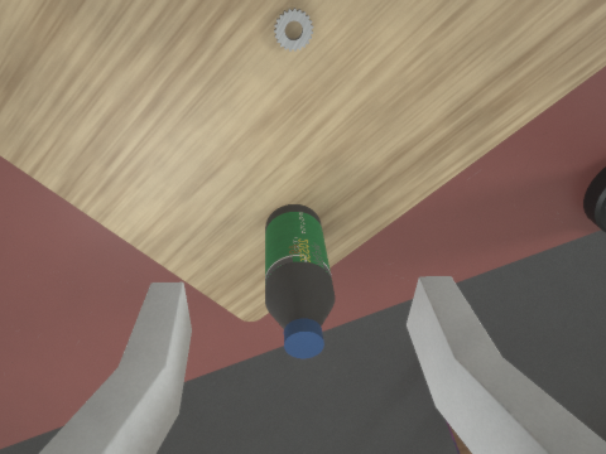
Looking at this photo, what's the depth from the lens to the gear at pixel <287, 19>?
Somewhere near 33.7 cm.
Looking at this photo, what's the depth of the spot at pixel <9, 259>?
Somewhere near 45.4 cm.
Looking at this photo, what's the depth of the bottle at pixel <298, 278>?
Somewhere near 34.5 cm.
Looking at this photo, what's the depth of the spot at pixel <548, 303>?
Somewhere near 175.8 cm.
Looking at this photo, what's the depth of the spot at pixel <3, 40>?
Somewhere near 33.4 cm.
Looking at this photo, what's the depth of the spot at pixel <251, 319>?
Somewhere near 52.6 cm.
